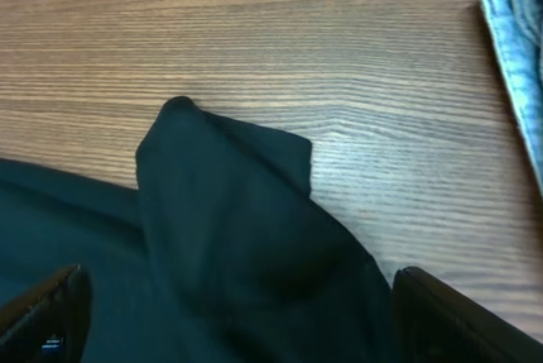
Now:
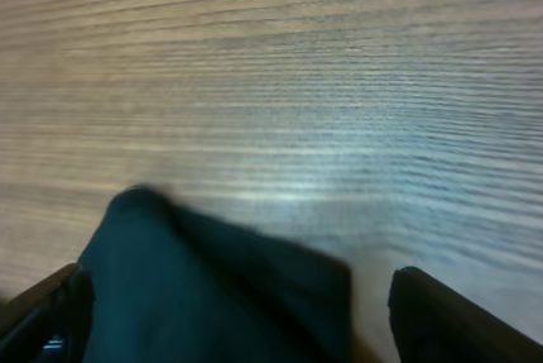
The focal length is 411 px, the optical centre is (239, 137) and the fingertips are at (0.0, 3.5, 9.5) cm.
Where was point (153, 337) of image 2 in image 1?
[193, 184]
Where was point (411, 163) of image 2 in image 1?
[348, 82]
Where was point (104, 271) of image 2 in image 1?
[160, 149]
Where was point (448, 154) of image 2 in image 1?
[370, 77]
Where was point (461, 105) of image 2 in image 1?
[379, 48]
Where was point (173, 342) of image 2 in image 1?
[206, 185]
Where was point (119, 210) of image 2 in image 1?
[169, 111]
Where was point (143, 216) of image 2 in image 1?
[186, 114]
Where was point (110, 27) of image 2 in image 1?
out of view
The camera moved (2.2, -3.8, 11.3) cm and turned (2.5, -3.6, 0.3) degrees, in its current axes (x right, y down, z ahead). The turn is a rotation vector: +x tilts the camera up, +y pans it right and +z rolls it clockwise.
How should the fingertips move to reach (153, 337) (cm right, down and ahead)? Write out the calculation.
Match in image 1: (193, 184)
Lens distortion: small
With the camera's turn undone = (193, 184) rotated by (-2.5, 3.6, -0.3) degrees = (219, 202)
Disparity in y = 202 - 337 = -135 px
Pixels from centre = 202 - 137 = 65 px
Depth = (focal length * move down - pixels from centre * move ahead) / disparity = (411 * (-3.8) - 65 * 11.3) / (-135) = (-1561.8 - 734.5) / (-135) = -2296.3 / (-135) = 17.0 cm
Right of the camera = (x - centre x) * depth / focal length = (153 - 239) * 17.0 / 411 = -3.6 cm
Down from the camera = (y - centre y) * depth / focal length = (337 - 137) * 17.0 / 411 = 8.3 cm
Offset = (right, down, depth) - fingertips = (-3.6, 8.3, 17.0) - (0.0, 3.5, 9.5) = (-3.6, 4.8, 7.5) cm
Between the fingers? no
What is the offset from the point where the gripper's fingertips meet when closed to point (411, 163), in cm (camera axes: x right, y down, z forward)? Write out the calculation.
Match in image 1: (348, 82)
Lens distortion: small
With the camera's turn undone = (348, 82) rotated by (-2.5, 3.6, -0.3) degrees = (375, 99)
Disparity in y = 99 - 163 = -64 px
Pixels from centre = 99 - 137 = -38 px
Depth = (focal length * move down - pixels from centre * move ahead) / disparity = (411 * (-3.8) - (-38) * 11.3) / (-64) = (-1561.8 - (-429.4)) / (-64) = -1132.4 / (-64) = 17.7 cm
Right of the camera = (x - centre x) * depth / focal length = (411 - 239) * 17.7 / 411 = 7.4 cm
Down from the camera = (y - centre y) * depth / focal length = (163 - 137) * 17.7 / 411 = 1.1 cm
Offset = (right, down, depth) - fingertips = (7.4, 1.1, 17.7) - (0.0, 3.5, 9.5) = (7.4, -2.4, 8.2) cm
Between the fingers? no
